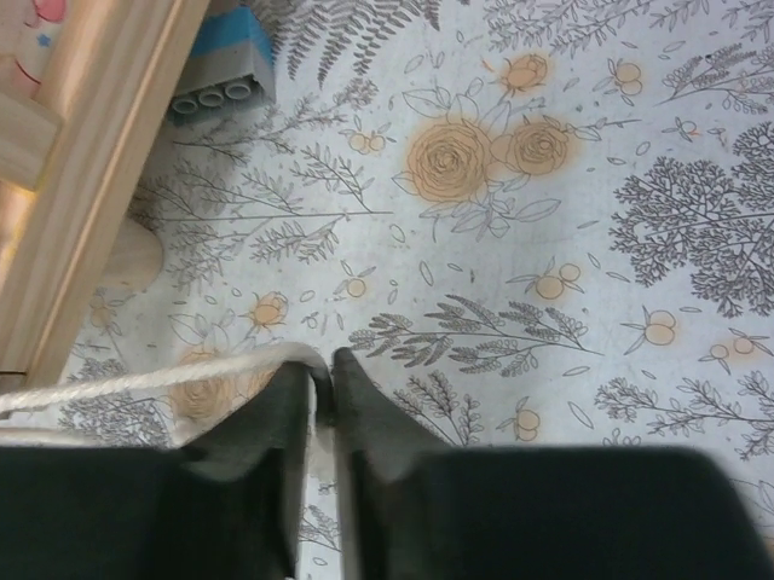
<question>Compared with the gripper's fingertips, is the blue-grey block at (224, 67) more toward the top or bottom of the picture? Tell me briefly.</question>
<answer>The blue-grey block at (224, 67) is closer to the top edge than the gripper's fingertips.</answer>
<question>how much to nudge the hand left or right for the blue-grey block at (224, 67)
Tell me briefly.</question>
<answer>50 millimeters to the left, approximately.</answer>
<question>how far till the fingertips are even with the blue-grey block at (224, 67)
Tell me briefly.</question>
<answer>The blue-grey block at (224, 67) is 180 millimeters ahead.</answer>
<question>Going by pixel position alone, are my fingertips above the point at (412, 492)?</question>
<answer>Yes.</answer>
